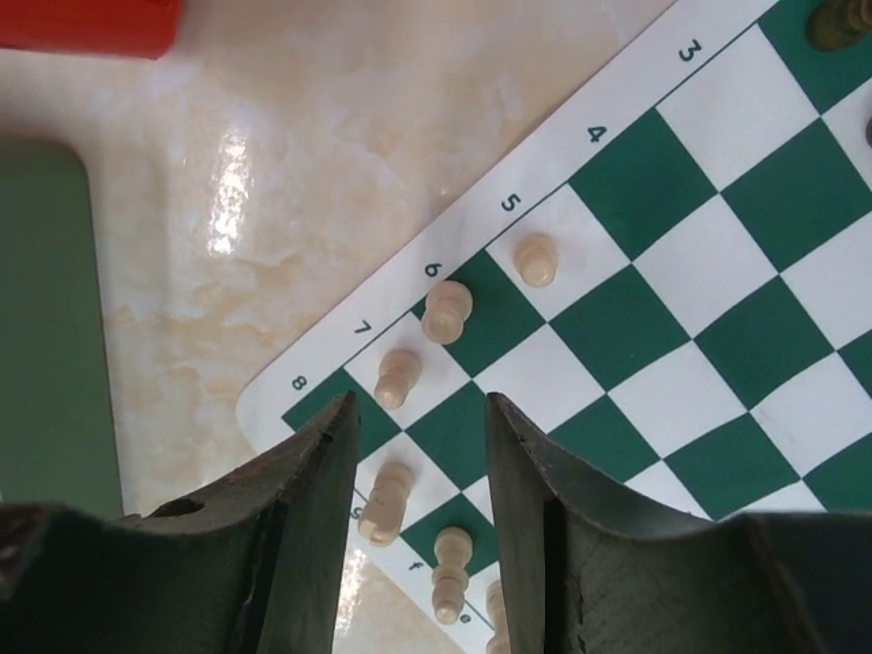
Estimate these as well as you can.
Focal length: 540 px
Question: If you stood beside the camera facing the same way as the lens, which side is the board located at (691, 353) on, left or right?
Answer: Right.

Question: Which way should a virtual pan shift the view, left or right, so that the board located at (691, 353) drifts toward the edge?
Answer: Left.

